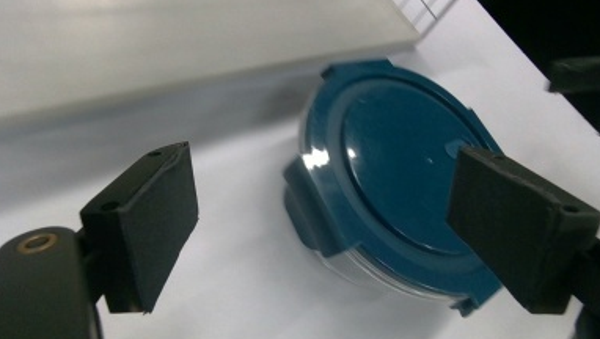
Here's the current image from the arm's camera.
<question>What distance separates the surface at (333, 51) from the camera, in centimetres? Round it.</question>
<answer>30 cm</answer>
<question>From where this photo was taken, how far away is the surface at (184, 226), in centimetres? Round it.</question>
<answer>10 cm</answer>
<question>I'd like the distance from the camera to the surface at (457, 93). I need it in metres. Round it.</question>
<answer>0.38 m</answer>
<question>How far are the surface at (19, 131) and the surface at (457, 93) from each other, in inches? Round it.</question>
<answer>15 in</answer>
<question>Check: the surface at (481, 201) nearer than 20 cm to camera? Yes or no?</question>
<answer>Yes</answer>
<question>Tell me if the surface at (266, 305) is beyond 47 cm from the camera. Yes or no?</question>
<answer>No</answer>
